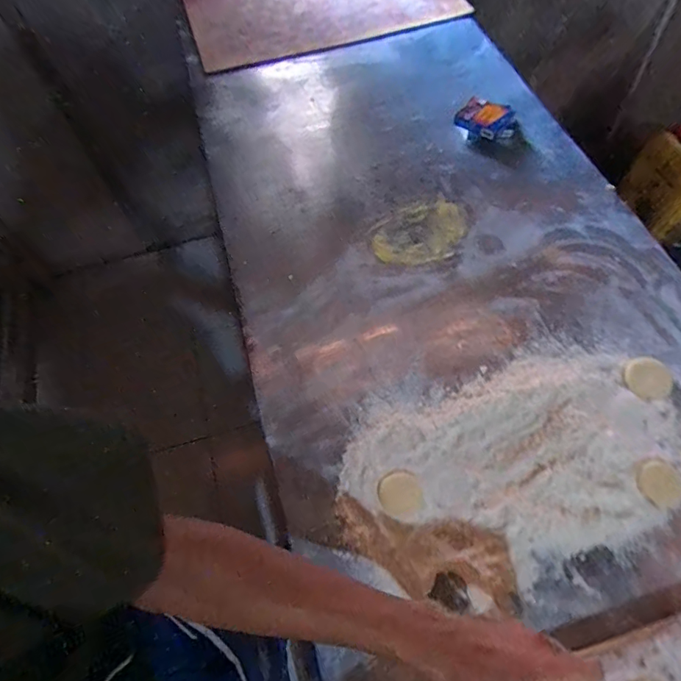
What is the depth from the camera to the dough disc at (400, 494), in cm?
51.2
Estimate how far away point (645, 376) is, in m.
0.572
